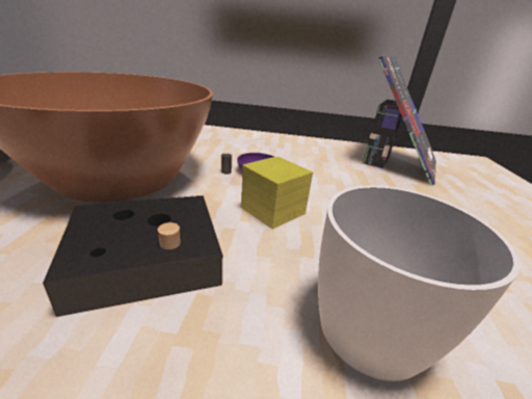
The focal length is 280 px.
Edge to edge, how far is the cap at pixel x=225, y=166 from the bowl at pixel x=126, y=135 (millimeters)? approx. 37 mm
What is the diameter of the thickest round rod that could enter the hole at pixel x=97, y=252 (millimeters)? approx. 9 mm
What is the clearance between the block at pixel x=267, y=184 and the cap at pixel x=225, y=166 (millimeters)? approx. 76 mm
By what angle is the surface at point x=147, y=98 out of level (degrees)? approx. 69 deg
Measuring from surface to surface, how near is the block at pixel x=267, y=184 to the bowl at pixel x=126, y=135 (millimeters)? approx. 62 mm
